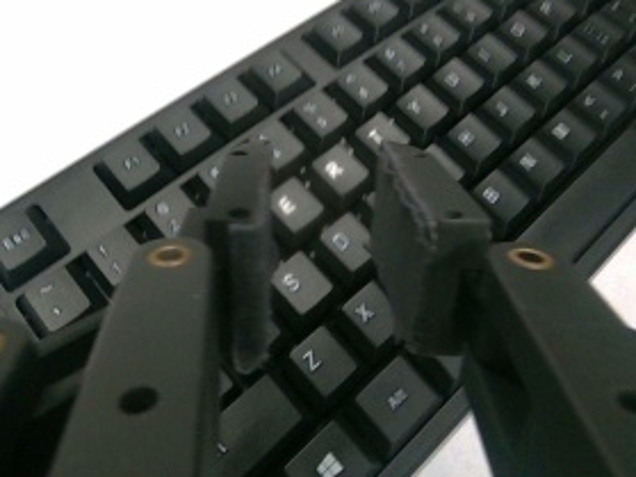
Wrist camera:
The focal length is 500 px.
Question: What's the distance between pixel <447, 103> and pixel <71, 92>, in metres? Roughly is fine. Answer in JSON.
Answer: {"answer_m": 0.13}

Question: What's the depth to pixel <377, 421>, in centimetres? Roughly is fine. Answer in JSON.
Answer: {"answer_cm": 12}

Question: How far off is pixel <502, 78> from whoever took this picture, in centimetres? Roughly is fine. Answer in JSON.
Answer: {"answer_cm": 18}

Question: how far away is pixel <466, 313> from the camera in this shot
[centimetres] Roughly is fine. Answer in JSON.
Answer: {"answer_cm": 9}

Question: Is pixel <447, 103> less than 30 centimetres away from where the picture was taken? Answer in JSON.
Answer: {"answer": true}

